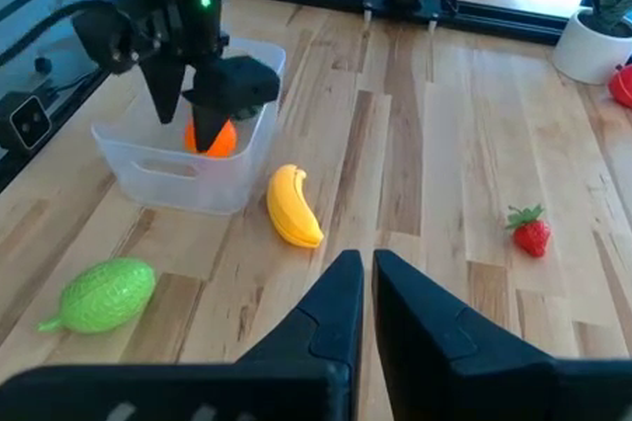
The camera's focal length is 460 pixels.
How far is the yellow banana at 293,205 from where the picture was taken? Give it in centimetres. Tell me briefly.
Close to 41.5 cm.
how far is the yellow banana at 293,205 off the gripper centerline, left or right? Give it in centimetres. Answer in a sentence.
That's 3.9 cm left.
